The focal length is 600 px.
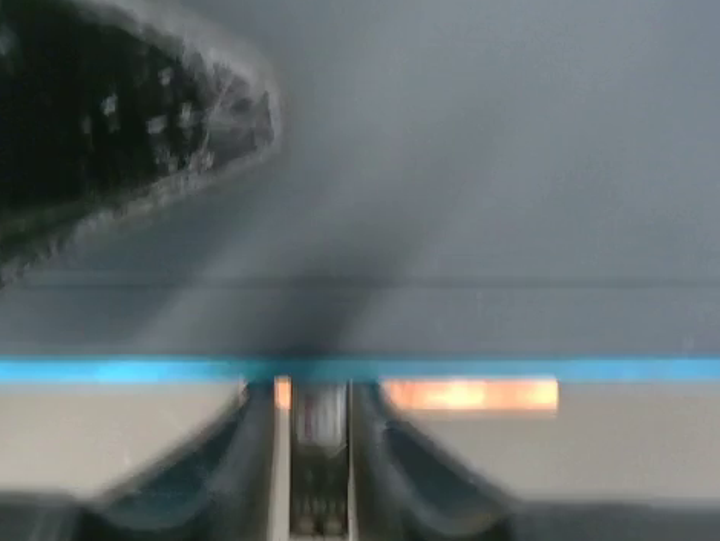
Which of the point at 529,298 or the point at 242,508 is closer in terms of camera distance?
the point at 242,508

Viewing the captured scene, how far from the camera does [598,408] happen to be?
0.435 m

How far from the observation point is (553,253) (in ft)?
0.434

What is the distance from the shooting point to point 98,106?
0.218 feet

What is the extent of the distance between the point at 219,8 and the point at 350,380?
0.086 metres

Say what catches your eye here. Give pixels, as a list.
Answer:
- small clear-tipped plug [317, 454]

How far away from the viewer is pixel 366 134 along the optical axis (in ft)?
0.434

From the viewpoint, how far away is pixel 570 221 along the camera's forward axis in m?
0.134

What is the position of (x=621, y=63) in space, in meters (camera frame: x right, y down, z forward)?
(0.058, -0.046, 0.139)

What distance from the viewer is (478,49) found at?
136 millimetres

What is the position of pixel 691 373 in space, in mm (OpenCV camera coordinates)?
(72, 22, 132)

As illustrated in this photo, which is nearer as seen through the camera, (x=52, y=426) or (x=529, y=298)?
(x=529, y=298)

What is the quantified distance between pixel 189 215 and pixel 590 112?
91 millimetres

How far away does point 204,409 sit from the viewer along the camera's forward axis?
408mm

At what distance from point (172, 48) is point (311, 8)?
74mm

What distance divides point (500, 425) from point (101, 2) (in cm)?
40.8

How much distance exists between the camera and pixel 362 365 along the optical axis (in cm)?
12.6
